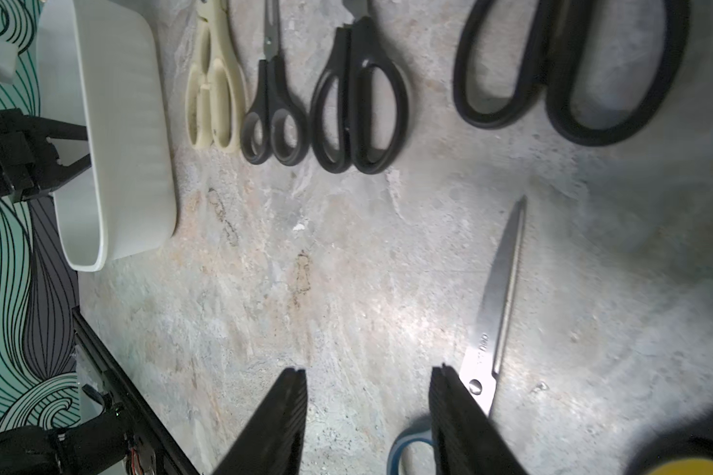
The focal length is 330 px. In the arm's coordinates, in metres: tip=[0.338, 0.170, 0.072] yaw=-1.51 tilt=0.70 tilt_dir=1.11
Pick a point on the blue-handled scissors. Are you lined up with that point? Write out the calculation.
Blue-handled scissors: pixel (481, 364)
Spot straight below the gripper: (455, 297)
Error right in the picture ≈ 0.013 m
Error up in the picture ≈ -0.026 m
Picture right, in the arm's axes = (cos(yaw), sin(yaw)) = (cos(-1.51), sin(-1.51)) = (0.061, -0.998)
Picture up, in the arm's axes = (-sin(yaw), cos(yaw)) = (0.998, 0.061)
Move = error right × picture right + error up × picture up = 0.013 × (0.061, -0.998) + (-0.026) × (0.998, 0.061) = (-0.025, -0.015) m
Target = tip + move = (0.338, 0.170) + (-0.025, -0.015) = (0.313, 0.155) m
Length of the move = √((-0.025)² + (-0.015)²) = 0.029 m
Lined up (within 0.02 m)? 0.029 ≥ 0.02, so no
